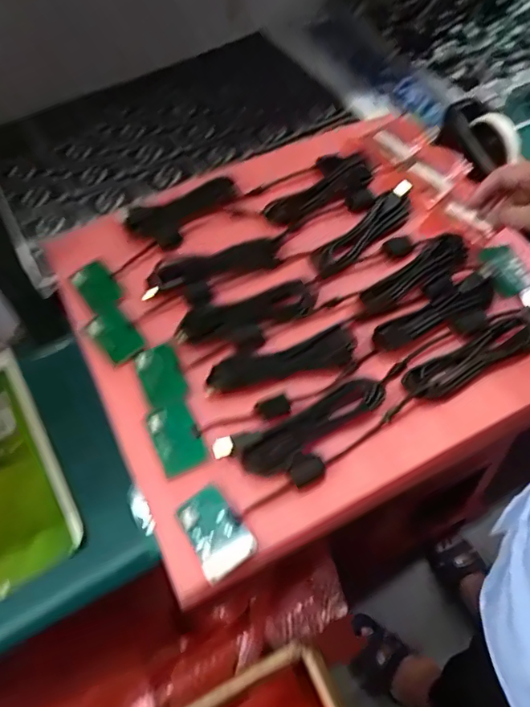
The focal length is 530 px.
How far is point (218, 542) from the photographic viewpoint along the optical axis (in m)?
0.448

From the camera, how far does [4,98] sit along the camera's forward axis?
2.784ft

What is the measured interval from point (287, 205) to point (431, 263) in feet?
0.591

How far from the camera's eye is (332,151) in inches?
26.43

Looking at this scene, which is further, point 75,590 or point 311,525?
point 75,590

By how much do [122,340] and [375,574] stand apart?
871 mm

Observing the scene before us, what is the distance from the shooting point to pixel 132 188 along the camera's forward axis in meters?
0.808

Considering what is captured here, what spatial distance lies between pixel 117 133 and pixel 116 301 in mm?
424

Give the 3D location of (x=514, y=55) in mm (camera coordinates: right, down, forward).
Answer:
(412, -493, 874)

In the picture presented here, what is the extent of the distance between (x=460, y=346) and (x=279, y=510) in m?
0.239

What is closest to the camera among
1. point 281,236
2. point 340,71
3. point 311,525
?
point 311,525

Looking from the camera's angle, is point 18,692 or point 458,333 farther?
point 18,692

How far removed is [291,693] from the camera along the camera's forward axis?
529 millimetres

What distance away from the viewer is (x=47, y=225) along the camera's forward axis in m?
0.770

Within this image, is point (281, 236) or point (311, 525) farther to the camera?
point (281, 236)

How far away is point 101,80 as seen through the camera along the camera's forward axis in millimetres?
865

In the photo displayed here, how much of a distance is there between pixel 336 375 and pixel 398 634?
83.9cm

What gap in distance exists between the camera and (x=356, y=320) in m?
0.540

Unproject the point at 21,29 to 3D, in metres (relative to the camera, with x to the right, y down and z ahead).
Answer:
(-0.291, -0.386, 0.630)

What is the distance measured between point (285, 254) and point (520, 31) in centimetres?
65.7

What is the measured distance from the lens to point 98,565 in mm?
543

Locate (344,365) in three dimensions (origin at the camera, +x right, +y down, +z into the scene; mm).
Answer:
(78, 11, 517)

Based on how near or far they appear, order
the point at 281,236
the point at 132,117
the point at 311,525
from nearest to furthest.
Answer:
1. the point at 311,525
2. the point at 281,236
3. the point at 132,117
